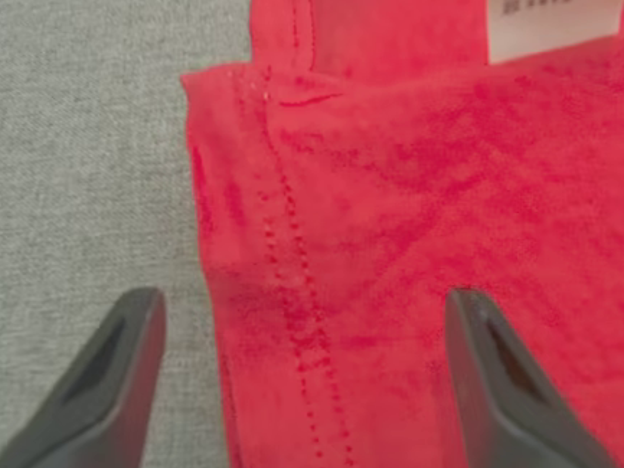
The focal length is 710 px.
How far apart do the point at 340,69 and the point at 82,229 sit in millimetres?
69

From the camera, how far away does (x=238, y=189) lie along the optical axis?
5.20 inches

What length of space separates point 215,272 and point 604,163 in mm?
76

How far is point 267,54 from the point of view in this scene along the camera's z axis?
0.17 metres

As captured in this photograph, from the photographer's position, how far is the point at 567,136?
13.8cm

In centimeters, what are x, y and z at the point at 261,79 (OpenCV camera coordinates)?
(-1.0, -3.0, 14.1)

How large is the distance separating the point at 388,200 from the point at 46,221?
7.8 centimetres

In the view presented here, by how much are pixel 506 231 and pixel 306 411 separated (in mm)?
50

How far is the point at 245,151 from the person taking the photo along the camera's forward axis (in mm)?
134

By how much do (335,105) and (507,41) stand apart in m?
0.04

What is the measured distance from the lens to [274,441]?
118 mm

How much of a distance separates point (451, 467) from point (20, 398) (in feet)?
0.27

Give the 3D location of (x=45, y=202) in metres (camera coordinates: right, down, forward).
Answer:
(-0.062, -0.007, 0.161)

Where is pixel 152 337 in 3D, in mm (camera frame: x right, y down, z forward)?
(-22, 14, 96)

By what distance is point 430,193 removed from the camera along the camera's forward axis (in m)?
0.14

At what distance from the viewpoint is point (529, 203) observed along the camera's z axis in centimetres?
13.5

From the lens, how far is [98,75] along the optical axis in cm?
18.3

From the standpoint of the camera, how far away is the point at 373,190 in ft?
0.44
